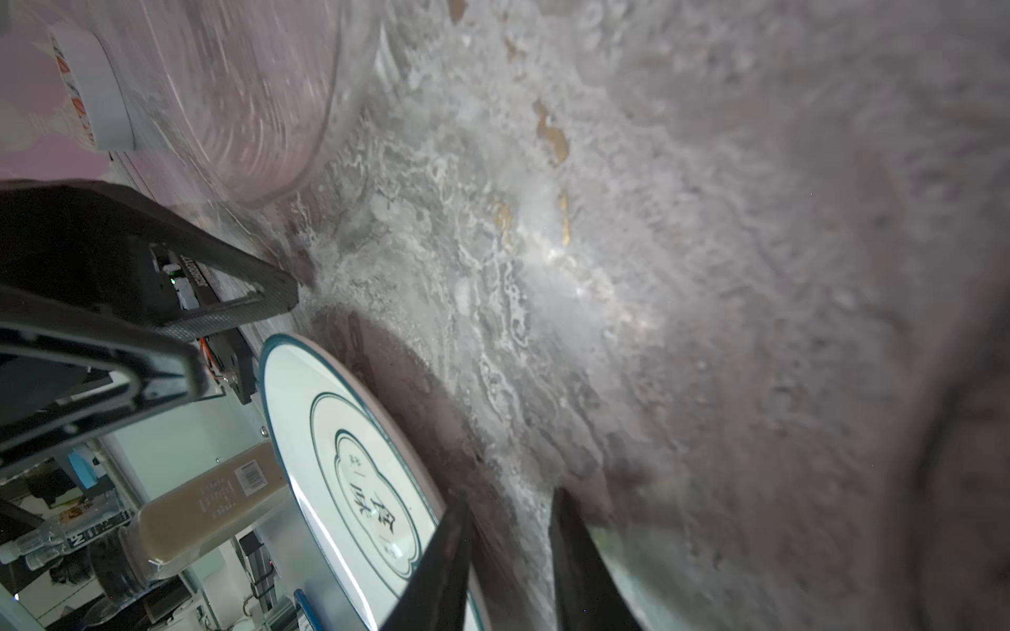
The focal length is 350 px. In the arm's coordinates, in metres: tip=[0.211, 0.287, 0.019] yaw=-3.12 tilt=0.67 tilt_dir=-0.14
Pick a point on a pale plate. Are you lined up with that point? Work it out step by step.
Pale plate: pixel (366, 494)
Spot straight below the gripper: (529, 485)
Offset right in the picture ~ -0.092 m
Offset up in the picture ~ -0.060 m
Picture right, in the arm's axes = (cos(yaw), sin(yaw)) = (cos(-3.12), sin(-3.12)) = (-1.000, -0.022)
Picture up, in the arm's axes = (-sin(yaw), cos(yaw)) = (0.022, -1.000)
Move = offset right * picture right + offset up * picture up = -0.092 * (-1.000, -0.022) + (-0.060) * (0.022, -1.000) = (0.091, 0.062) m
Goal = tip + move = (0.211, 0.287) + (0.091, 0.062) = (0.302, 0.349) m
Length of the move = sqrt(0.091**2 + 0.062**2) = 0.110 m
Lined up (within 0.02 m)? 0.110 >= 0.02, so no
